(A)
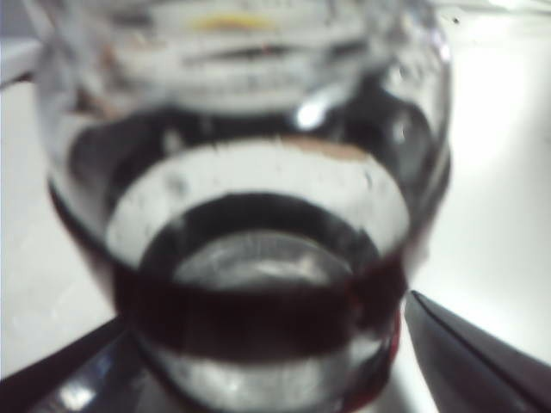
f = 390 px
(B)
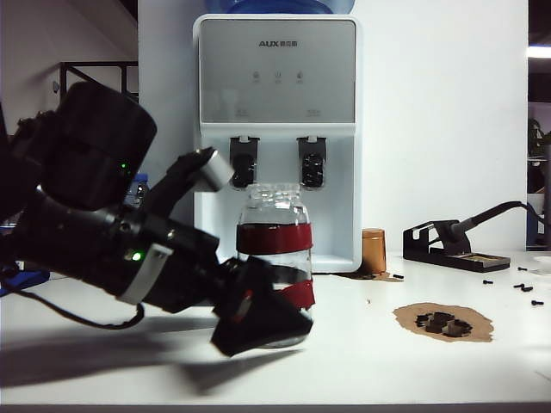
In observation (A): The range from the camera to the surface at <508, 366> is three inches.
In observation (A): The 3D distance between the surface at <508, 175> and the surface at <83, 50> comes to eleven inches.
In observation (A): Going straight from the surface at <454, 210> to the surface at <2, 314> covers seven inches.
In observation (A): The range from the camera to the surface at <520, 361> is four inches.
